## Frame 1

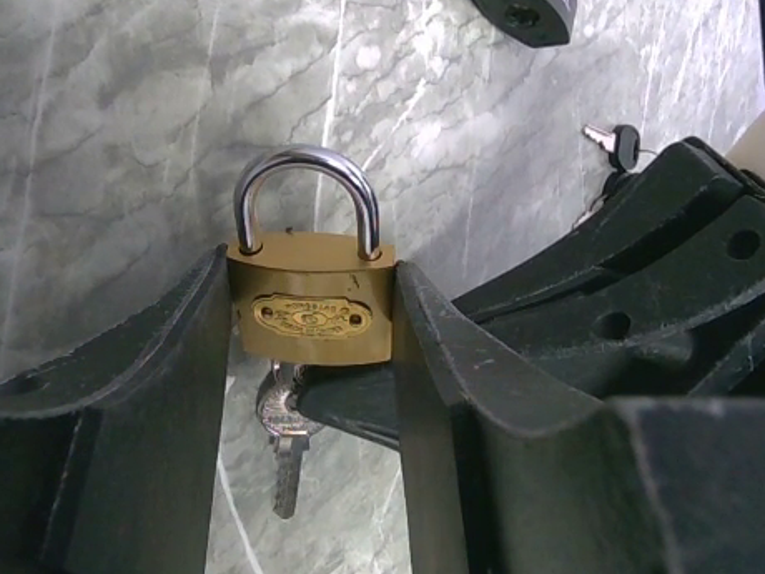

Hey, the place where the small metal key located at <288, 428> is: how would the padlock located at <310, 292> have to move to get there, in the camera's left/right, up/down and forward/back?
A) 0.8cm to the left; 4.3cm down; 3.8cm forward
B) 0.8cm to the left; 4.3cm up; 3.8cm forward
A) 0.8cm to the left; 4.3cm down; 3.8cm forward
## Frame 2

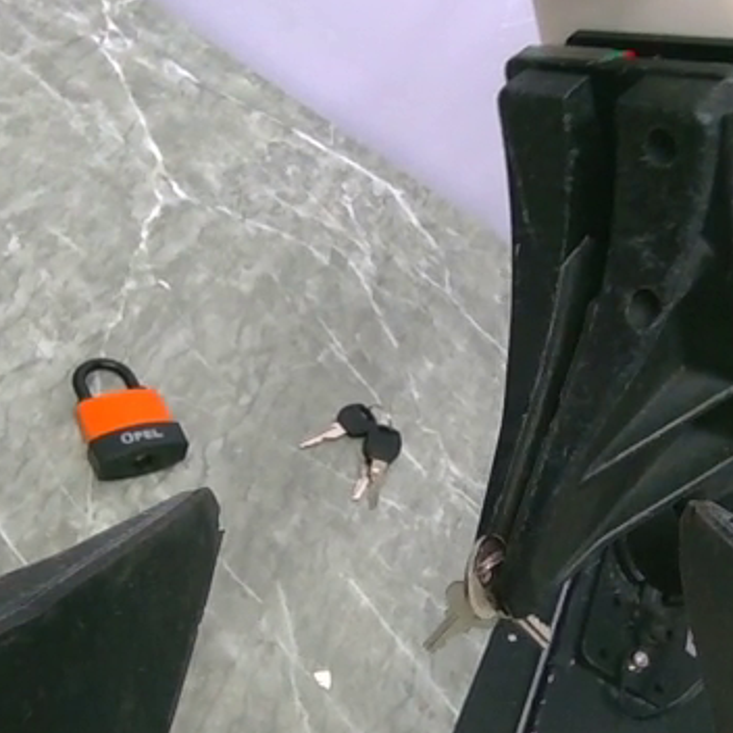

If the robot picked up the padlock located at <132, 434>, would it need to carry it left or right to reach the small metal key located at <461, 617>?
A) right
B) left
A) right
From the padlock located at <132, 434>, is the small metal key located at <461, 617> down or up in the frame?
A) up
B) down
B) down
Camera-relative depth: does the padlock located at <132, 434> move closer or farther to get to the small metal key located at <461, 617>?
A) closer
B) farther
A) closer
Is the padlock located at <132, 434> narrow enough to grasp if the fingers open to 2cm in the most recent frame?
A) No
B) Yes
A) No
